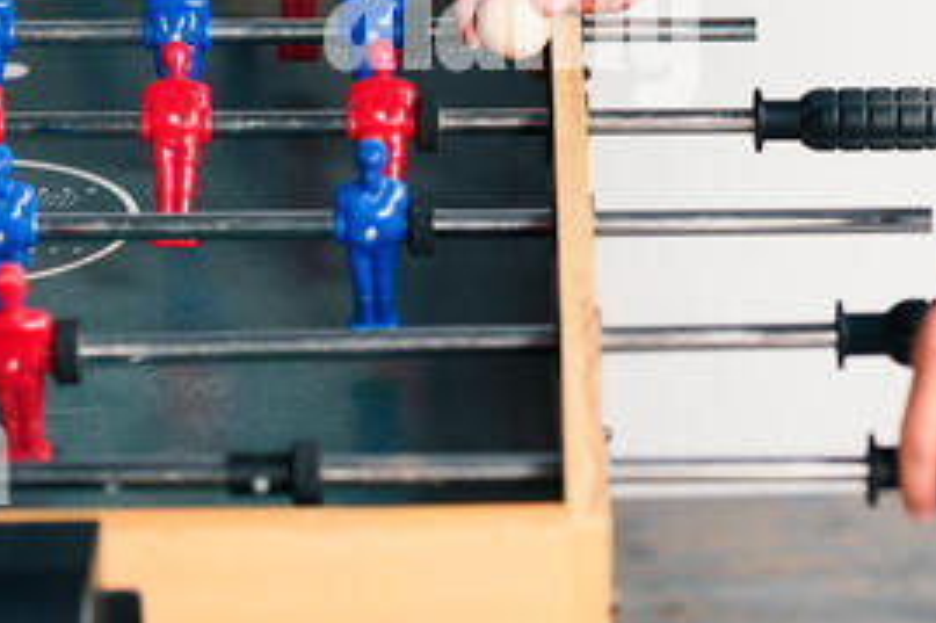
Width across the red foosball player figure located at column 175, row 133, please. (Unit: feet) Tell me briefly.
Around 0.1 ft across.
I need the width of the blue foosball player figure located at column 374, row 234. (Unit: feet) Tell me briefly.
About 0.1 ft, judging by the image.
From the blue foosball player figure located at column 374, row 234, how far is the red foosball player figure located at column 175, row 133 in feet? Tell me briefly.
I'd say 0.5 ft.
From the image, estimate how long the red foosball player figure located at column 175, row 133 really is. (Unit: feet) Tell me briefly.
Probably 0.3 ft.
